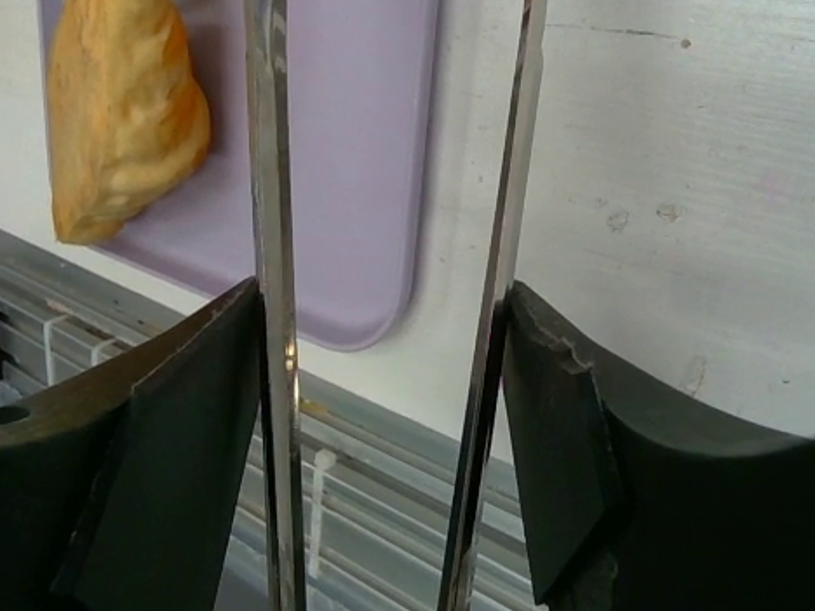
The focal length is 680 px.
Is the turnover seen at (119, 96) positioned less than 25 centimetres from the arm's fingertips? Yes.
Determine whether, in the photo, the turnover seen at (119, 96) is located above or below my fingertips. Above.
